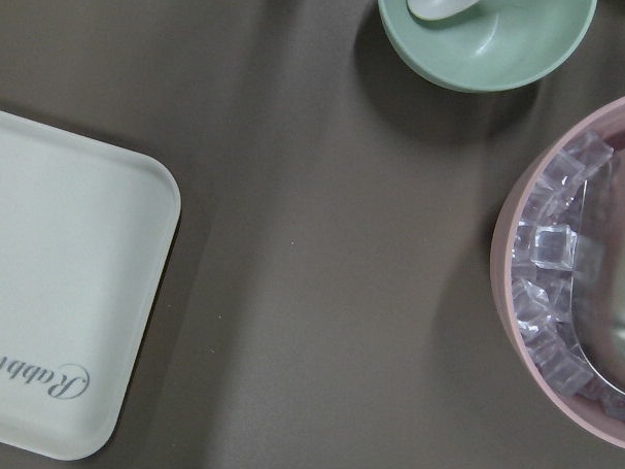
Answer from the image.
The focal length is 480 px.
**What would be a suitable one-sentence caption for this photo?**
A tray, a bowl and a round container sit spaced apart on a plain tabletop, seen from above.

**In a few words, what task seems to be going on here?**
Possibly serving food or drinks; unclear

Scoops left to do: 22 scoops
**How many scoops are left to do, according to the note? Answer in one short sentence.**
There are 22 scoops left to do.

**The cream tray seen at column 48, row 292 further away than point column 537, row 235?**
yes

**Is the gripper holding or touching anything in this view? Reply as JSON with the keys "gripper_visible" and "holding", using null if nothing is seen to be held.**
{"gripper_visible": false, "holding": null}

